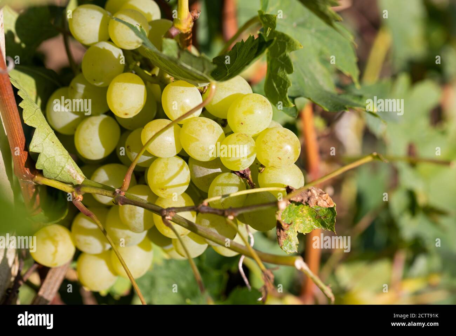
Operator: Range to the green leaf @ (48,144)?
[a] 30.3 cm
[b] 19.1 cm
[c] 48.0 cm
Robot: b
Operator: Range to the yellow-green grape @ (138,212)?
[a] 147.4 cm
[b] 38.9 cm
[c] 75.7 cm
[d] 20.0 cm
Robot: d
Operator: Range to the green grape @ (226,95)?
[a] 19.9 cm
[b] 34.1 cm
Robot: a
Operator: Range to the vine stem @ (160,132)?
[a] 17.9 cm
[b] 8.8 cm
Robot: a
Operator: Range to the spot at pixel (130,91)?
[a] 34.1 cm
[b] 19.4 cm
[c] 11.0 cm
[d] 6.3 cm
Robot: b
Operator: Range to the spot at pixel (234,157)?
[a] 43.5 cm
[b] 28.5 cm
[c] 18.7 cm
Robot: c
